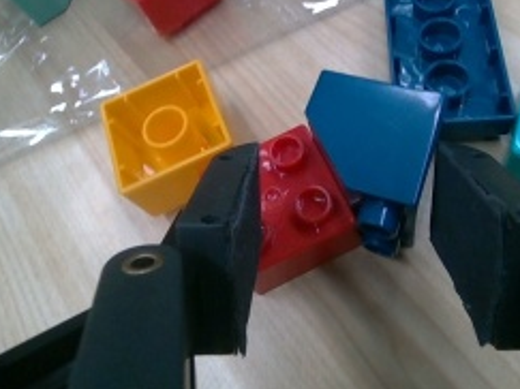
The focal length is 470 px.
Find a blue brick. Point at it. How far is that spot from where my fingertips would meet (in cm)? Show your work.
Where the fingertips would meet: at (346, 172), depth ≈ 11.2 cm
Blue brick: at (441, 20), depth ≈ 13.7 cm
Ahead = object depth − fingertip depth = 13.7 − 11.2 = 2.5 cm
Right of the fingertips ≈ 3.0 cm
Down from the fingertips ≈ -4.3 cm
Total distance = √(ahead² + right² + down²) = √(2.5² + 3.0² + (-4.3)²) = 5.8 cm
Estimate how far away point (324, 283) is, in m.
0.122
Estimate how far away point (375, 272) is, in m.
0.121
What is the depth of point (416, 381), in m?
0.108
